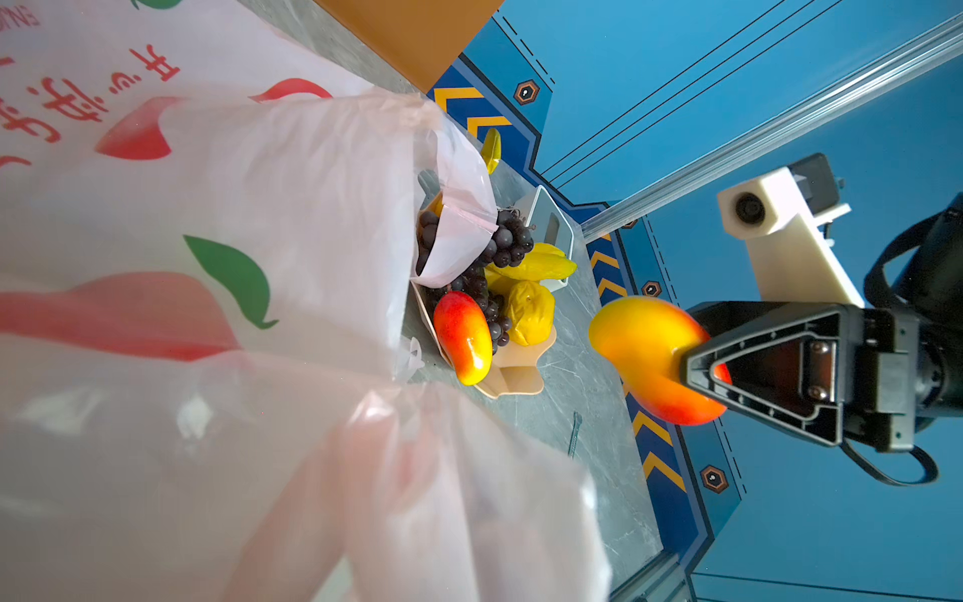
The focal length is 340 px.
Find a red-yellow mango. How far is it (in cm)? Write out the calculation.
Position in the image: (649, 355)
Opposite edges: (625, 389), (704, 330)
Span in pixels = sqrt((704 - 625)**2 + (389 - 330)**2) = 99 px
Real span ~ 5.1 cm
Depth = focal length * real span / span in pixels = 340 * 5.1 / 99 = 17.5 cm
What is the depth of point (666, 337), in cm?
17.3
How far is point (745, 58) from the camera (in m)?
0.591
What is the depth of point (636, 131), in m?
0.708
